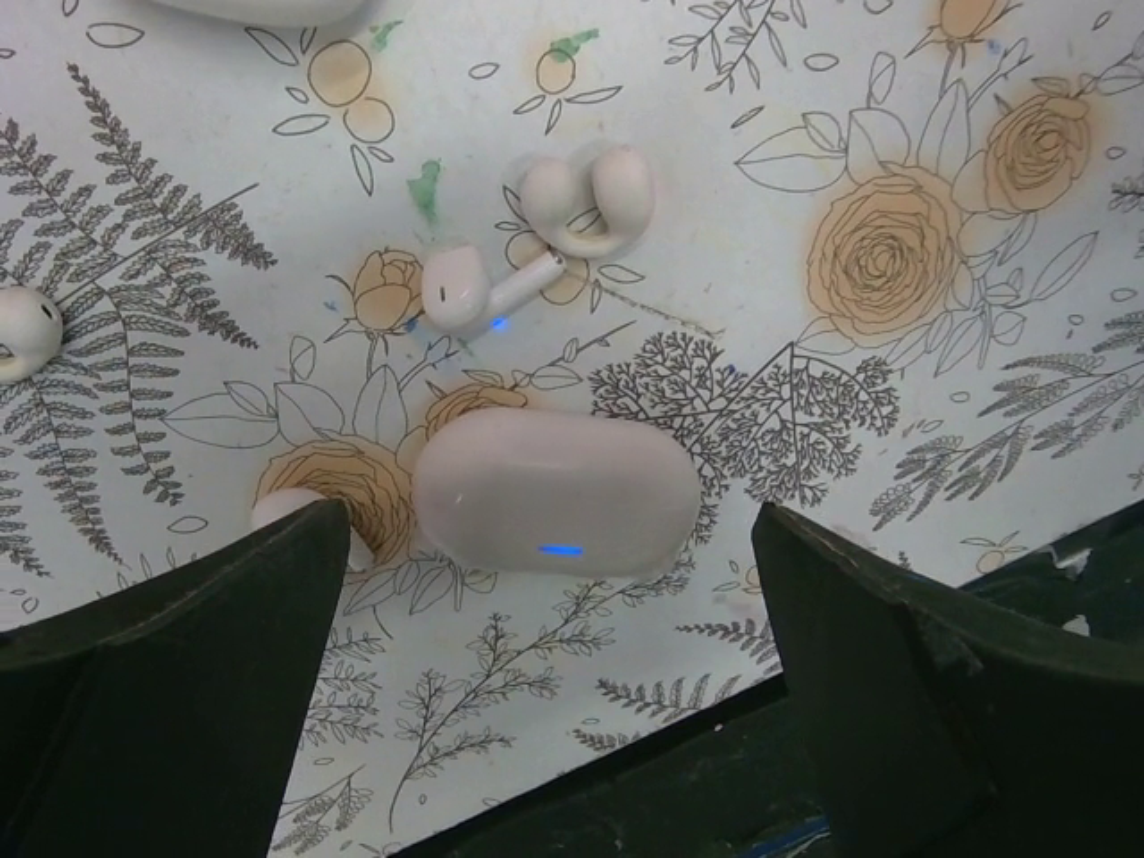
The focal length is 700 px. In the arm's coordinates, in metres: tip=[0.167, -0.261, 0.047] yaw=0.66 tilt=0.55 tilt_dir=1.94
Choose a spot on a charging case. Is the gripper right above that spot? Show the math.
Charging case: pixel (522, 490)
Spot straight below the gripper: (547, 508)
Error right in the picture ≈ -0.006 m
Error up in the picture ≈ 0.004 m
Picture right, in the arm's axes = (cos(yaw), sin(yaw)) = (cos(0.66), sin(0.66)) = (0.790, 0.613)
Picture up, in the arm's axes = (-sin(yaw), cos(yaw)) = (-0.613, 0.790)
Move = error right * picture right + error up * picture up = -0.006 * (0.790, 0.613) + 0.004 * (-0.613, 0.790) = (-0.007, -0.001) m
Goal = tip + move = (0.167, -0.261) + (-0.007, -0.001) = (0.160, -0.262) m
Length of the move = sqrt((-0.007)^2 + (-0.001)^2) = 0.007 m
Lined up (within 0.02 m)? 0.007 < 0.02, so yes
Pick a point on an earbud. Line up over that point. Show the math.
Earbud: pixel (621, 174)
Spot straight below the gripper: (547, 508)
Error right in the picture ≈ 0.016 m
Error up in the picture ≈ 0.069 m
Picture right, in the arm's axes = (cos(yaw), sin(yaw)) = (cos(0.66), sin(0.66)) = (0.790, 0.613)
Picture up, in the arm's axes = (-sin(yaw), cos(yaw)) = (-0.613, 0.790)
Move = error right * picture right + error up * picture up = 0.016 * (0.790, 0.613) + 0.069 * (-0.613, 0.790) = (-0.030, 0.064) m
Goal = tip + move = (0.167, -0.261) + (-0.030, 0.064) = (0.137, -0.197) m
Length of the move = sqrt((-0.030)^2 + 0.064^2) = 0.071 m
Lined up before moving (within 0.02 m)? 0.071 >= 0.02, so no
